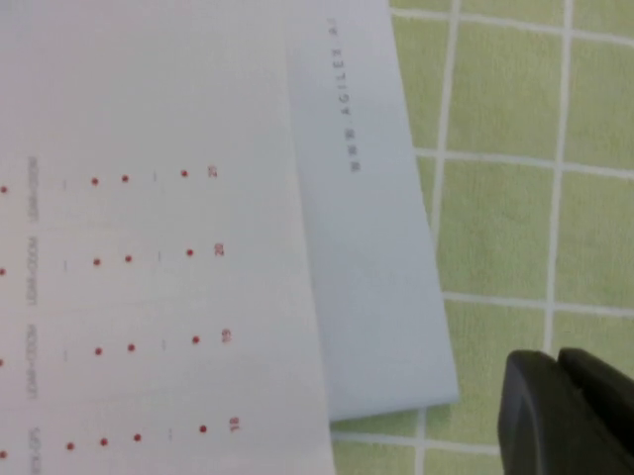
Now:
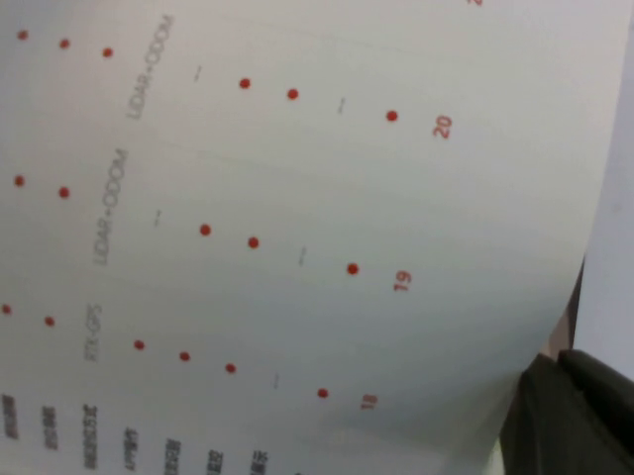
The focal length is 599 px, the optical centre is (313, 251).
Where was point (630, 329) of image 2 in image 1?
[377, 371]
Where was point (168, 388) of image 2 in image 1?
out of view
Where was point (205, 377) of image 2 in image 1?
out of view
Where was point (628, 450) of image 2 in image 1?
on the gripper
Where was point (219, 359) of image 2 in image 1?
out of view
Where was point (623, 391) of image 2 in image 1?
on the gripper
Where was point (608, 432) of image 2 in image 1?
on the gripper
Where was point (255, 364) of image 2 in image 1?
out of view
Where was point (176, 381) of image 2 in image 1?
out of view
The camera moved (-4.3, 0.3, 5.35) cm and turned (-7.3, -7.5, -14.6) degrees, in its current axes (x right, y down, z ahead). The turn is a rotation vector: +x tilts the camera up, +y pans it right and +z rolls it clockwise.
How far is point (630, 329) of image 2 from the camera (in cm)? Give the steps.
Match in image 1: (377, 371)
Lens distortion: small
Corrected for the turn = (377, 371) rotated by (7.3, 7.5, 14.6) degrees = (432, 318)
Parallax in x = 432 - 630 = -198 px
Pixels from centre = 432 - 313 = 119 px
Depth = (focal length * move right - pixels from centre * move ahead) / parallax = (599 * (-4.3) - 119 * 5.35) / (-198) = (-2575.7 - 636.65) / (-198) = -3212.35 / (-198) = 16.2 cm
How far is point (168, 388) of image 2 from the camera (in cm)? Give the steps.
Match in image 1: out of view, so can't triangulate
Depth by eye ≈ 9.7 cm
